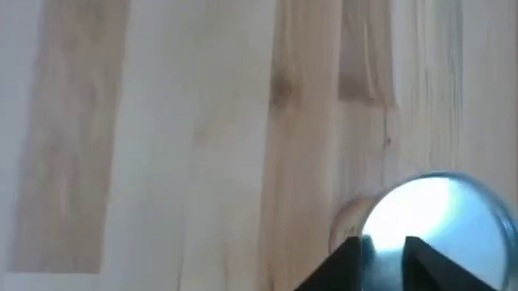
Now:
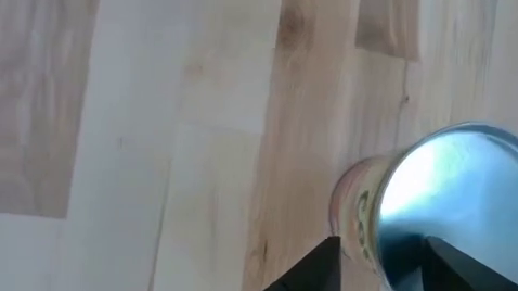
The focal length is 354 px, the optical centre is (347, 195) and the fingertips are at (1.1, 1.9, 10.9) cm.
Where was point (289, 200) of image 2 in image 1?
[291, 240]
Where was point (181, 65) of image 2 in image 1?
[190, 131]
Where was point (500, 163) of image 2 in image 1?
[467, 205]
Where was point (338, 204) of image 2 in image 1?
[335, 240]
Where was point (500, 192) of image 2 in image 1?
[469, 229]
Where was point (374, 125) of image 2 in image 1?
[361, 166]
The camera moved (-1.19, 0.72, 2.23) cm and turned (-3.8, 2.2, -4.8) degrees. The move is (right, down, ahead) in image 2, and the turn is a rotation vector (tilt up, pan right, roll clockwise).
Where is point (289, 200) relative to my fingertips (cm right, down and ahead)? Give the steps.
Match in image 1: (291, 240)
Lens distortion: small
Corrected for the turn = (291, 240) rotated by (3.8, -2.2, 4.8) degrees = (275, 211)
Disparity in x = 275 - 289 = -14 px
Pixels from centre = 275 - 347 = -72 px
Depth = (focal length * move right - pixels from centre * move ahead) / disparity = (354 * (-1.19) - (-72) * 2.23) / (-14) = (-421.26 - (-160.56)) / (-14) = -260.7 / (-14) = 18.6 cm
Right of the camera = (x - centre x) * depth / focal length = (289 - 347) * 18.6 / 354 = -3.0 cm
Down from the camera = (y - centre y) * depth / focal length = (200 - 195) * 18.6 / 354 = 0.3 cm
From the fingertips = (right, down, depth) - fingertips = (-3.0, 0.3, 18.6) - (1.1, 1.9, 10.9) = (-4.1, -1.6, 7.7) cm
Between the fingers? no
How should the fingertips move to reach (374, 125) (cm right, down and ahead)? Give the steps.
Match in image 1: (361, 166)
Lens distortion: small
Corrected for the turn = (361, 166) rotated by (3.8, -2.2, 4.8) degrees = (351, 143)
Disparity in x = 351 - 374 = -23 px
Pixels from centre = 351 - 347 = 4 px
Depth = (focal length * move right - pixels from centre * move ahead) / disparity = (354 * (-1.19) - 4 * 2.23) / (-23) = (-421.26 - 8.92) / (-23) = -430.18 / (-23) = 18.7 cm
Right of the camera = (x - centre x) * depth / focal length = (374 - 347) * 18.7 / 354 = 1.4 cm
Down from the camera = (y - centre y) * depth / focal length = (125 - 195) * 18.7 / 354 = -3.7 cm
From the fingertips = (right, down, depth) - fingertips = (1.4, -3.7, 18.7) - (1.1, 1.9, 10.9) = (0.3, -5.6, 7.8) cm
Between the fingers? no
